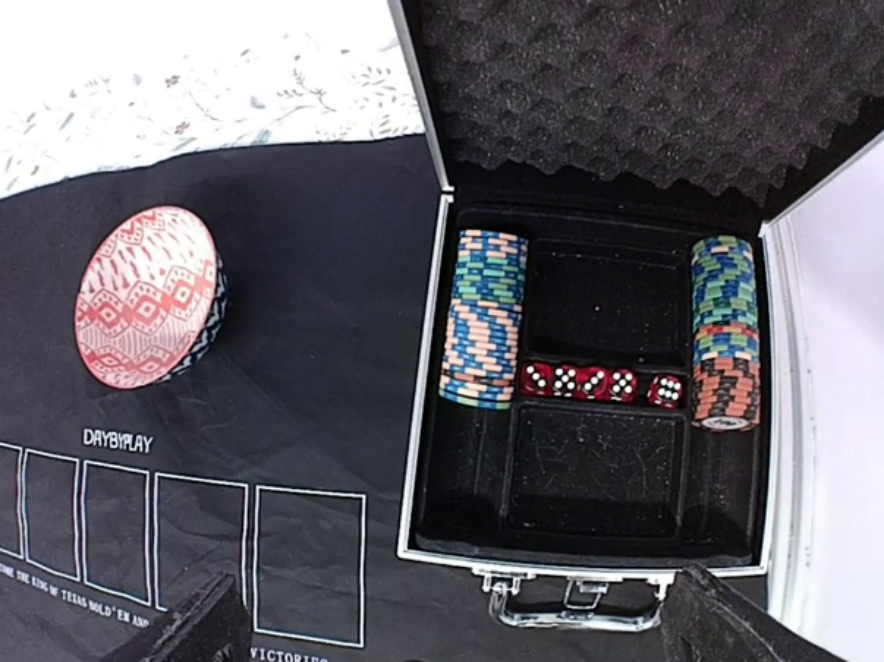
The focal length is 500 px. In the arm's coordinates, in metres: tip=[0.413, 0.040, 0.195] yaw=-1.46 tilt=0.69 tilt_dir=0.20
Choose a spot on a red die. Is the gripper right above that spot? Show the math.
Red die: pixel (667, 387)
Where the gripper would land: (479, 523)
Error right in the picture ≈ 0.107 m
Error up in the picture ≈ 0.069 m
Picture right, in the arm's axes = (cos(yaw), sin(yaw)) = (cos(-1.46), sin(-1.46)) = (0.111, -0.994)
Picture up, in the arm's axes = (-sin(yaw), cos(yaw)) = (0.994, 0.111)
Move = error right × picture right + error up × picture up = 0.107 × (0.111, -0.994) + 0.069 × (0.994, 0.111) = (0.080, -0.099) m
Goal = tip + move = (0.413, 0.040) + (0.080, -0.099) = (0.493, -0.059) m
Distance to move = √(0.080² + (-0.099)²) = 0.127 m
Lined up (within 0.02 m)? 0.127 ≥ 0.02, so no
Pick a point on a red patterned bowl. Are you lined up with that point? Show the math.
Red patterned bowl: pixel (148, 303)
Where the gripper would land: (479, 523)
Error right in the picture ≈ -0.224 m
Error up in the picture ≈ 0.140 m
Picture right, in the arm's axes = (cos(yaw), sin(yaw)) = (cos(-1.46), sin(-1.46)) = (0.111, -0.994)
Picture up, in the arm's axes = (-sin(yaw), cos(yaw)) = (0.994, 0.111)
Move = error right × picture right + error up × picture up = -0.224 × (0.111, -0.994) + 0.140 × (0.994, 0.111) = (0.114, 0.238) m
Goal = tip + move = (0.413, 0.040) + (0.114, 0.238) = (0.527, 0.278) m
Distance to move = √(0.114² + 0.238²) = 0.264 m
Lined up (within 0.02 m)? 0.264 ≥ 0.02, so no
